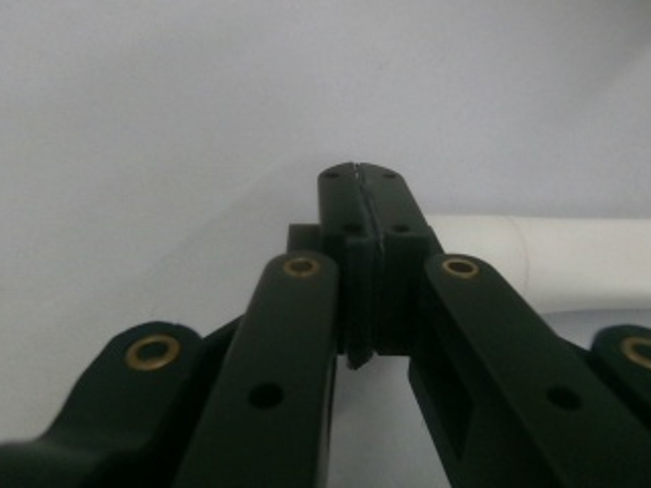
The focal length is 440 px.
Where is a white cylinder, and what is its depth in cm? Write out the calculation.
Pixel: (609, 257)
Endpoints: (590, 311), (592, 221)
Size in the image = √((592 - 590)² + (311 - 221)²) = 90 px
True size ≈ 2.1 cm
Depth = focal length × true size / size in the image = 440 × 2.1 / 90 = 10.3 cm
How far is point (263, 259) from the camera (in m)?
0.111
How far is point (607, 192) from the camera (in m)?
0.127
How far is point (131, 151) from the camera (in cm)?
11.6
